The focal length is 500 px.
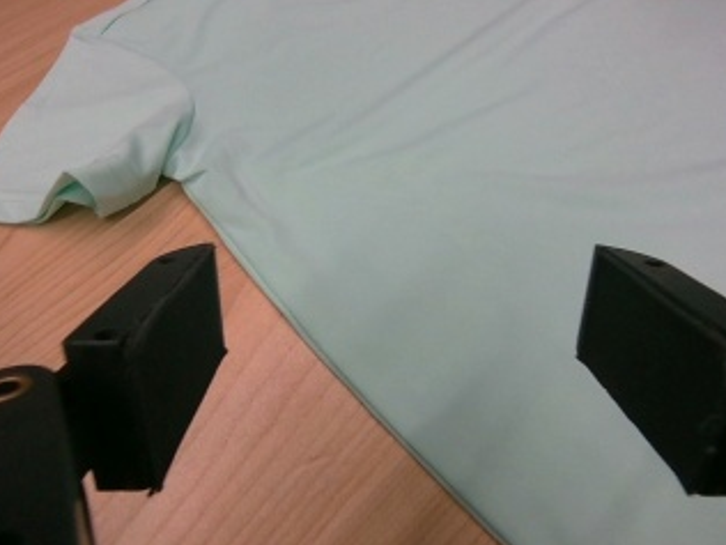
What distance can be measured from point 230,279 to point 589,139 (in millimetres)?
158

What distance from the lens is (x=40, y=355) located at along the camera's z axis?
17.9 cm

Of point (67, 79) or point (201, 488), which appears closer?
point (201, 488)

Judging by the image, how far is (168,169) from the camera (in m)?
0.216

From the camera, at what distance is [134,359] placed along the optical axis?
69 mm

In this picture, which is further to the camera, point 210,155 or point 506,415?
point 210,155

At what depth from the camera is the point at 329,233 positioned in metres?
0.196

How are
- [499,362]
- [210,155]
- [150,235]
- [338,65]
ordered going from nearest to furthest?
[499,362] < [150,235] < [210,155] < [338,65]

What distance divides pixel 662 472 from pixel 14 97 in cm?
33.7

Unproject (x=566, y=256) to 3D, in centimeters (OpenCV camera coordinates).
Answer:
(7.4, -0.6, 18.0)

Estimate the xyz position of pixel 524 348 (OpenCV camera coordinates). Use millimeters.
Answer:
(53, 25, 163)

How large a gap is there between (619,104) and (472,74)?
0.067m

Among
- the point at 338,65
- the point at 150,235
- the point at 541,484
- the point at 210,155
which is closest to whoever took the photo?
the point at 541,484

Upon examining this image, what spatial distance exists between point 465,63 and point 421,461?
0.618ft

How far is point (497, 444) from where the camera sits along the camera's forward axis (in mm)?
148

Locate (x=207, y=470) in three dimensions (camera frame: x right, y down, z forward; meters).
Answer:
(-0.047, 0.060, 0.152)

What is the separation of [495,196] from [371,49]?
0.377ft

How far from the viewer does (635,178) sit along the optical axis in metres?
0.196

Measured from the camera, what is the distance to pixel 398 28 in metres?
0.265

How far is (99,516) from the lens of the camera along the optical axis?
0.147m

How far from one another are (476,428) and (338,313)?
6.0 cm

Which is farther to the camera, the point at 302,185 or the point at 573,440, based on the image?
the point at 302,185

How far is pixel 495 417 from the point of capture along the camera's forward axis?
0.152 metres
